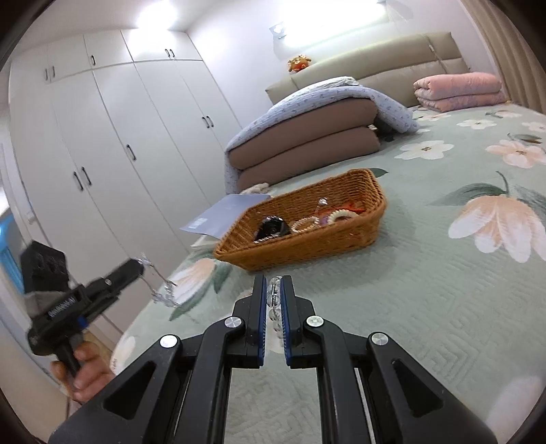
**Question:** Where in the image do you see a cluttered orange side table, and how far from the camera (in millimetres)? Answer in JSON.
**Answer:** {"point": null, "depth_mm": null}

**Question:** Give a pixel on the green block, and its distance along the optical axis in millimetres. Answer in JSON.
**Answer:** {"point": null, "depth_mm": null}

**Question:** the depth at the surface at (109, 154), in millimetres? Answer in JSON.
**Answer:** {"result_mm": 943}

**Question:** Kindly provide the distance between the surface at (382, 202) and the surface at (432, 216). [millimetres] Answer in JSON.
**Answer:** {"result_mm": 108}

